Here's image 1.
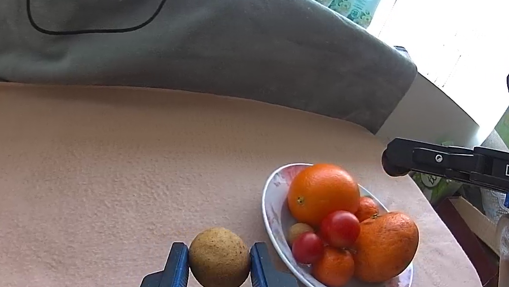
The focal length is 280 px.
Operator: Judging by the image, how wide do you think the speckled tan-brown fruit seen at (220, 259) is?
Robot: 1.1 inches
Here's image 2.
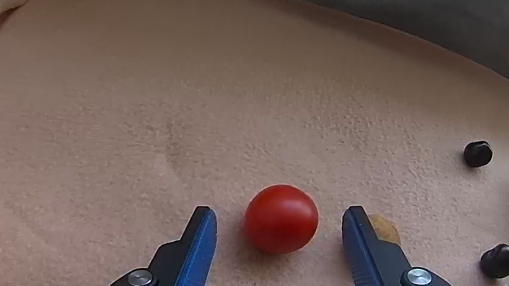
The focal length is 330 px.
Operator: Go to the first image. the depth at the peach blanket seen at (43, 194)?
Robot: 7.8 inches
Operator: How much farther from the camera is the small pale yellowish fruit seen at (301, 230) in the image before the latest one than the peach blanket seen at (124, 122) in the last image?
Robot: 2.7 inches
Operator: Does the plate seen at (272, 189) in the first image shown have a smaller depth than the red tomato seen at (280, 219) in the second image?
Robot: no
